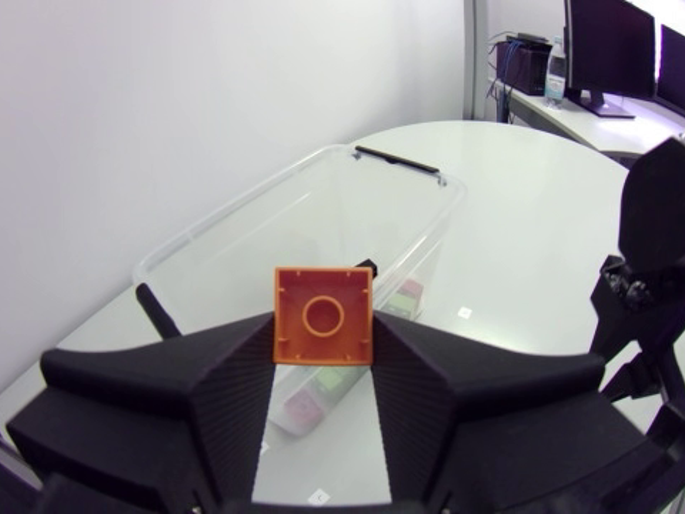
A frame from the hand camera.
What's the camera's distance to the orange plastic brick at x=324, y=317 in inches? 4.2 inches
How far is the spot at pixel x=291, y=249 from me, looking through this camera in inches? 15.2 inches
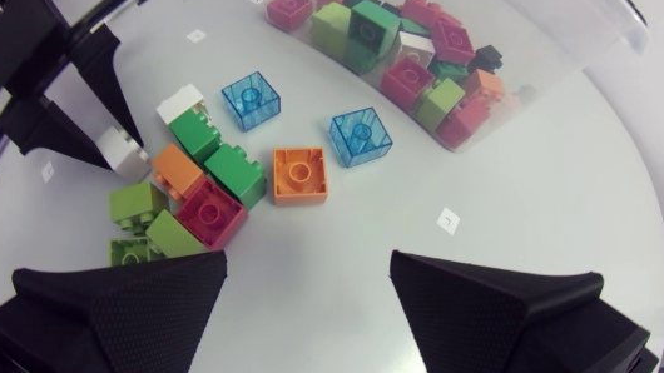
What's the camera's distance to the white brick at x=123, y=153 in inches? 5.7 inches
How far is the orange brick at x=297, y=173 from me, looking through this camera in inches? 7.0 inches
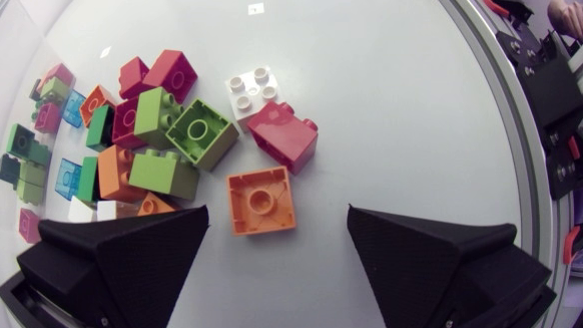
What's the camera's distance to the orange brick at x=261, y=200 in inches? 4.6 inches
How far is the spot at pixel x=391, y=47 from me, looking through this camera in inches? 6.3 inches
